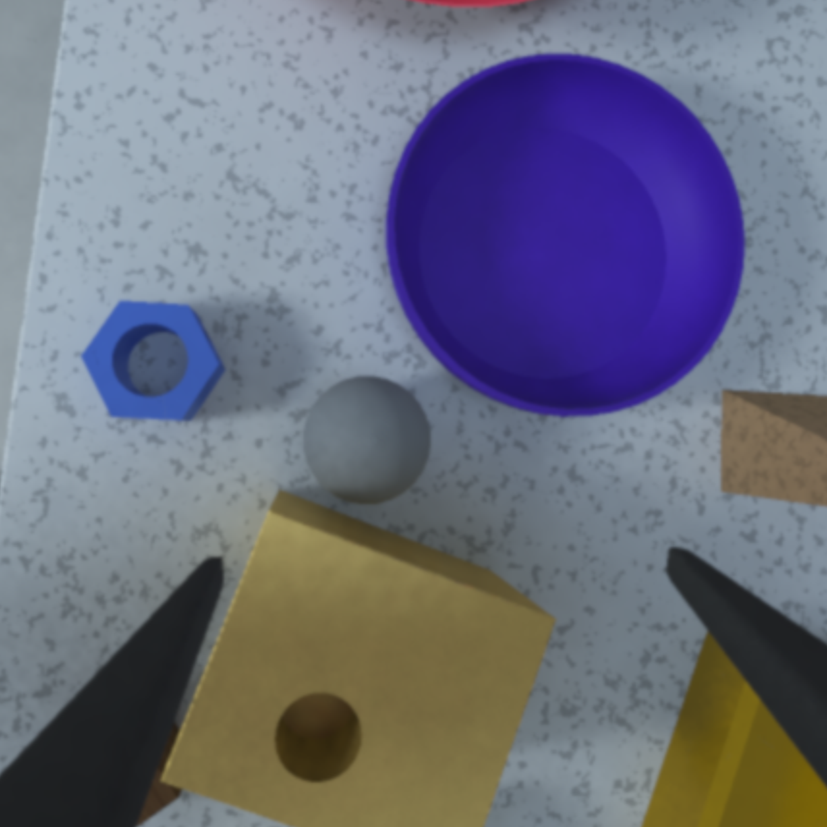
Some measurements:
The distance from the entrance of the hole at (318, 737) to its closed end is 25 millimeters.
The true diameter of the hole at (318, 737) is 23 millimeters.
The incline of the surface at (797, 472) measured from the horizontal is 90 degrees.
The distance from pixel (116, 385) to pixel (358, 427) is 82 millimeters.
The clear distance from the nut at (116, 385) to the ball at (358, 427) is 34 millimeters.
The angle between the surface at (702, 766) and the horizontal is 90 degrees.
